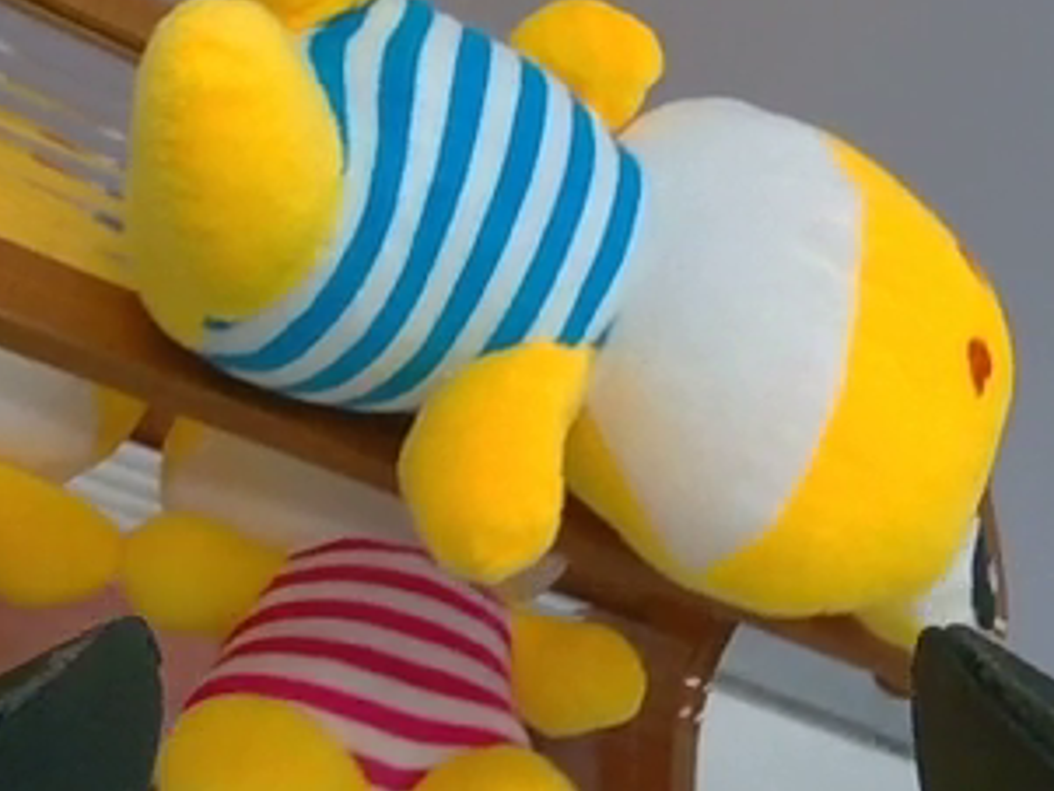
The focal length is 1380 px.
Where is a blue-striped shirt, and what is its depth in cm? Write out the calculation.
Position in the image: (491, 229)
Edges: (381, 409), (506, 45)
Size in the image = sqrt((506 - 381)^2 + (409 - 45)^2) = 385 px
Real size ≈ 7.0 cm
Distance from the camera = focal length * real size / size in the image = 1380 * 7.0 / 385 = 25.1 cm
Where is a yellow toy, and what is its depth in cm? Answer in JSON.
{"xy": [351, 775], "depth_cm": 32.2}
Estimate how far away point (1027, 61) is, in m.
0.428
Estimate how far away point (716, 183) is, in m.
0.261
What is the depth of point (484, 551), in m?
0.222
